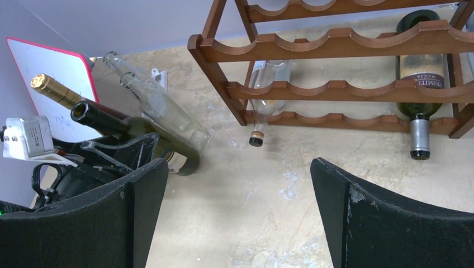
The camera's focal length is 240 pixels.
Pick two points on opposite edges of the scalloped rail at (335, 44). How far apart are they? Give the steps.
Real span ≈ 3.6 cm
Endpoints: (335, 29), (336, 57)
Apparent span = sqrt((336 - 335)^2 + (57 - 29)^2) = 28 px
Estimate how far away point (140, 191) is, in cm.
10.9
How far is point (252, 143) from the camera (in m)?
0.506
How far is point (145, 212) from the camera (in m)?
0.115
